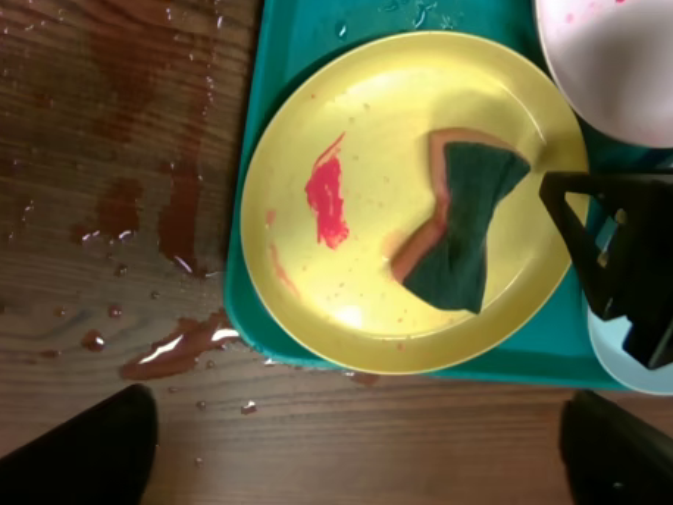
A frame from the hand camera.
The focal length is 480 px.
### Which horizontal direction in the frame leads the blue tray at pixel x=326, y=12 to the green sponge at pixel x=478, y=169?
[A] left
[B] right
B

### If the robot picked up the blue tray at pixel x=326, y=12 and carried it over to the green sponge at pixel x=478, y=169, would it move up or down in the image?
[A] down
[B] up
A

### i'm wondering: would 100 millimetres forward leave the fingertips short of the green sponge at pixel x=478, y=169?
[A] No
[B] Yes
B

